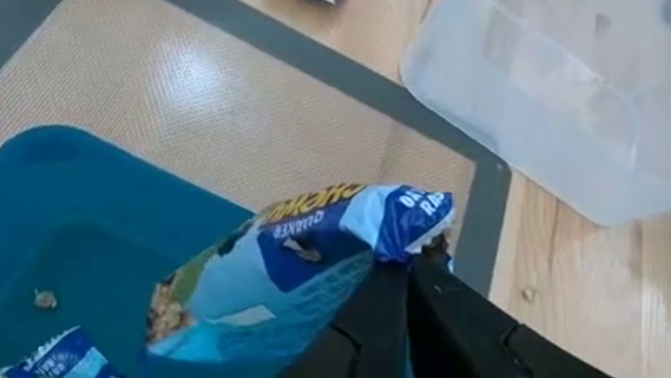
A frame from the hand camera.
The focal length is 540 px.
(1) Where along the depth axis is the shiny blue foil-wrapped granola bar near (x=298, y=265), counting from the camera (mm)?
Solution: 119
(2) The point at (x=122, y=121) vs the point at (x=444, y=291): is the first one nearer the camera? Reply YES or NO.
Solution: NO
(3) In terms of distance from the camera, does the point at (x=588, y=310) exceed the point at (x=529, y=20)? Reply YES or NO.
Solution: NO
